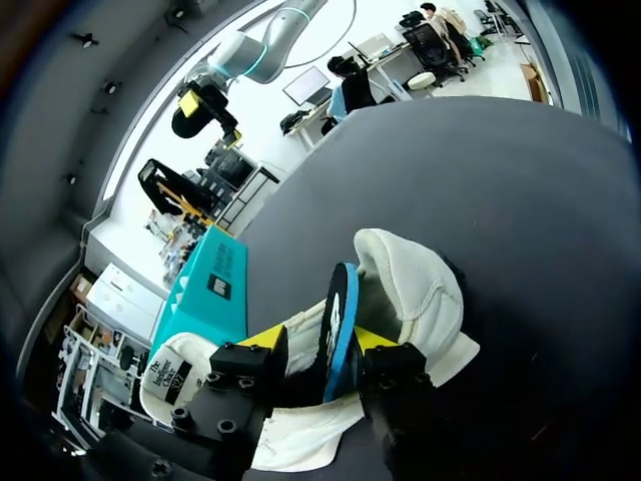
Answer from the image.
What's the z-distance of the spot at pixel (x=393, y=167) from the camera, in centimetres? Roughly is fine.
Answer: 33
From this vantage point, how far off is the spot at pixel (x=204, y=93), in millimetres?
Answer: 253
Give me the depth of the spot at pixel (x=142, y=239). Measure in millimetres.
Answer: 2647
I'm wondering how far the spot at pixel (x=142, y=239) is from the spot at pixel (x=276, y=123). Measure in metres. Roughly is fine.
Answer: 2.86
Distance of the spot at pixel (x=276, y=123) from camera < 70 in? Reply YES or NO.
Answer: NO
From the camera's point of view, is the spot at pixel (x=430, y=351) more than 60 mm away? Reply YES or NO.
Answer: YES
